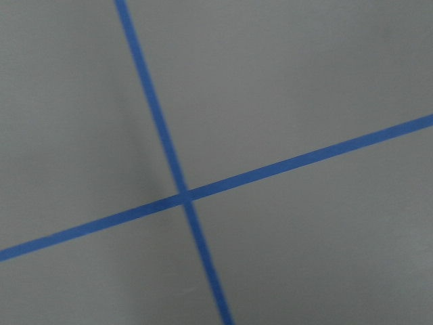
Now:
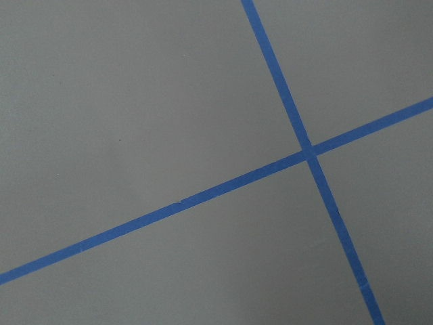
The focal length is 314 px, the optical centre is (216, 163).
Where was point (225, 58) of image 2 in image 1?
[106, 93]
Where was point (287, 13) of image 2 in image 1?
[172, 52]
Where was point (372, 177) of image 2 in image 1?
[248, 226]
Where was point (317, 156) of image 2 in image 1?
[193, 201]
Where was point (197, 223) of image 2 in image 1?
[66, 262]
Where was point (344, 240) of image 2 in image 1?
[216, 291]
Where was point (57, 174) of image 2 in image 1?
out of view
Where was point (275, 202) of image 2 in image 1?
[147, 245]
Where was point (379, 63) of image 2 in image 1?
[261, 110]
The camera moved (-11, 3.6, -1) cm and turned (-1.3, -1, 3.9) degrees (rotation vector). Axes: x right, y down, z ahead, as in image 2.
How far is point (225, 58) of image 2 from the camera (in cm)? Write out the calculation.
In image 1: (106, 93)
Lens distortion: small
With the camera's turn undone = (106, 93) rotated by (1.3, 1, -3.9) degrees = (107, 93)
Disparity in x = 107 - 225 = -118 px
Pixels from centre = 107 - 216 = -109 px
Depth = (focal length · move right - pixels from centre · move ahead) / disparity = (314 · (-11) - (-109) · (-1)) / (-118) = (-3454 - 109) / (-118) = -3563 / (-118) = 30.2 cm
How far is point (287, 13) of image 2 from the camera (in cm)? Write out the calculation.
In image 1: (172, 52)
Lens distortion: small
With the camera's turn undone = (172, 52) rotated by (1.3, 1, -3.9) degrees = (170, 47)
Disparity in x = 170 - 287 = -117 px
Pixels from centre = 170 - 216 = -46 px
Depth = (focal length · move right - pixels from centre · move ahead) / disparity = (314 · (-11) - (-46) · (-1)) / (-117) = (-3454 - 46) / (-117) = -3500 / (-117) = 29.9 cm
